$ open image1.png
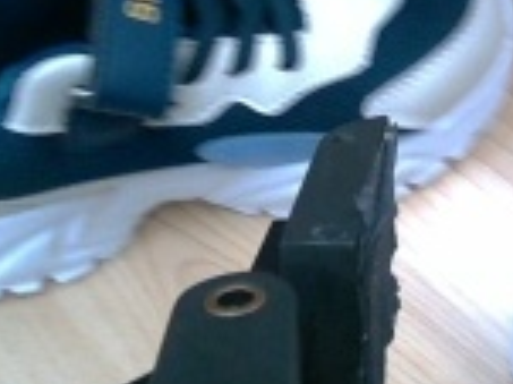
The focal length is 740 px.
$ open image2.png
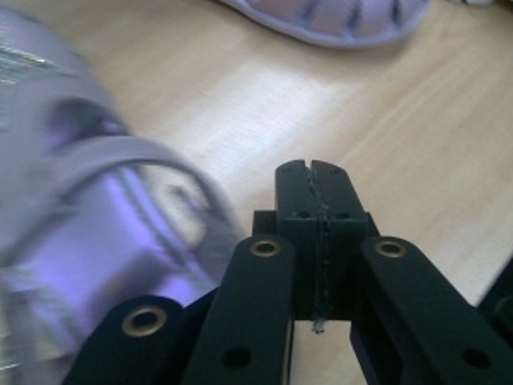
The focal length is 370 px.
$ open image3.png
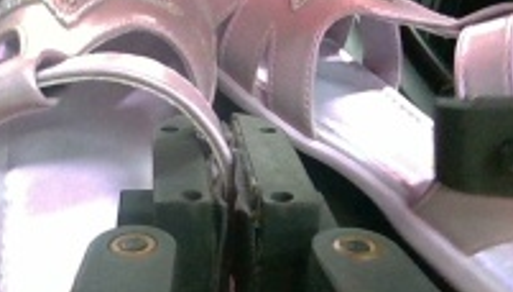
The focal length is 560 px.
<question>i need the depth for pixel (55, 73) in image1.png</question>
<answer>20.2 centimeters.</answer>
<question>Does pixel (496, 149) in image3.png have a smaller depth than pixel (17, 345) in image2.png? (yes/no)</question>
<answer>No.</answer>
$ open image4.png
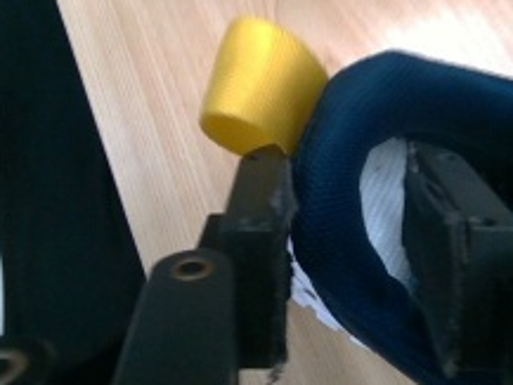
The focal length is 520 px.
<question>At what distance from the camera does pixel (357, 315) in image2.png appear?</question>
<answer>8.1 centimeters.</answer>
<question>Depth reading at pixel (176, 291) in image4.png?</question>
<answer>6.7 centimeters.</answer>
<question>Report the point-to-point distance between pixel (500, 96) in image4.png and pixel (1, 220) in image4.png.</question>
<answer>27.2 centimeters.</answer>
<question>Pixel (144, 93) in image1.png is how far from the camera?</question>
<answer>19.8 centimeters.</answer>
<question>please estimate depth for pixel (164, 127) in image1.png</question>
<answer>21.9 centimeters.</answer>
